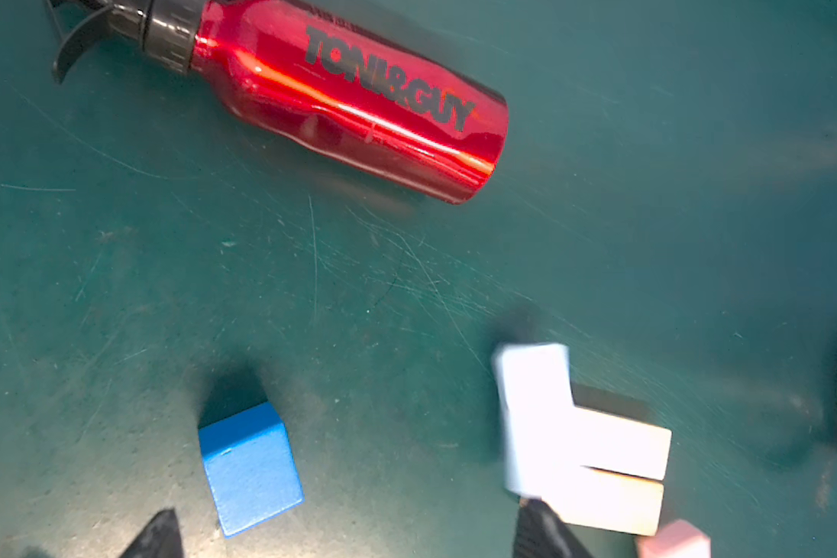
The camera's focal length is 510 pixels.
If an object at the centre and the dark blue cube at pixel (250, 467) were listed from right to left, would the dark blue cube at pixel (250, 467) be listed before or after the centre object?
Options: after | before
-> after
To push the dark blue cube at pixel (250, 467) off the farther of the photo's left and right edges, which side of it do I poke, left or right?
Options: right | left
-> left
